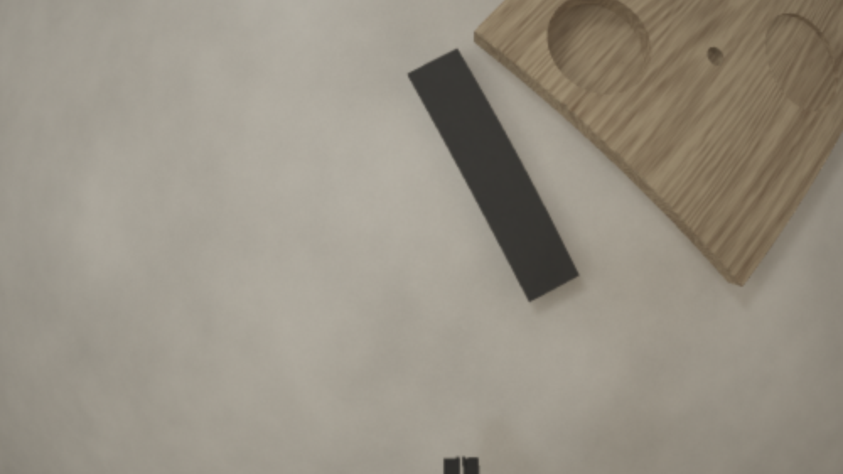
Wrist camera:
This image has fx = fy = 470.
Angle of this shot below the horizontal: 84 deg
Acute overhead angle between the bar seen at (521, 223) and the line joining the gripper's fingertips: 63 deg
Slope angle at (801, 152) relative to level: 0 deg
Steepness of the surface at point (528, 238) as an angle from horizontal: 0 deg
